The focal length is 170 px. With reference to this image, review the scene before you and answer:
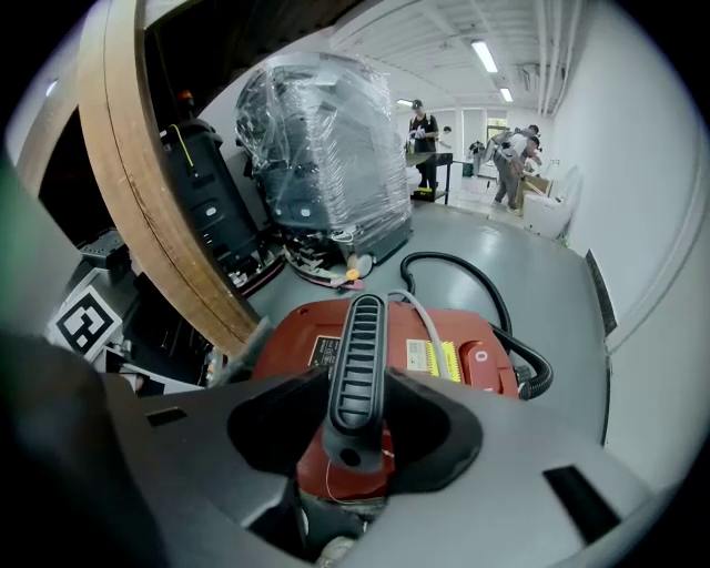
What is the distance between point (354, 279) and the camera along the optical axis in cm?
76.3

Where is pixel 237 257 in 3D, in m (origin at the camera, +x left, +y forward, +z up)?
(0.683, 0.867, 0.161)

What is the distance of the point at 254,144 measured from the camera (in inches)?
21.18

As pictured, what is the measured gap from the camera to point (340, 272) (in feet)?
3.00

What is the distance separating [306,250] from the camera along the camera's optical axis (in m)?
0.92

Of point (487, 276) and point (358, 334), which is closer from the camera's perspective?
point (358, 334)

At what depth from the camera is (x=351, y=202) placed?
655mm

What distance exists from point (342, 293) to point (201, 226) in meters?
0.83

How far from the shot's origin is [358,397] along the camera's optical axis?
9.0cm

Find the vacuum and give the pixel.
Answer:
[454, 348]

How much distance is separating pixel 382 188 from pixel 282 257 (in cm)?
78.6

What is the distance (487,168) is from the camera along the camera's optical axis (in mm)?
3562

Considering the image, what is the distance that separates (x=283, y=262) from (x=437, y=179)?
6.706ft

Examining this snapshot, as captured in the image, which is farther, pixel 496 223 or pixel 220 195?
pixel 496 223

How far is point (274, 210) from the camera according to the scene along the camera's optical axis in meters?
0.81

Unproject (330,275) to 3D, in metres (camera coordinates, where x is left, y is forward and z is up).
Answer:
(0.117, 0.809, 0.047)

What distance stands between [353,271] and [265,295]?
0.57m

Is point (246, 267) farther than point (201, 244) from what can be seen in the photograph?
Yes
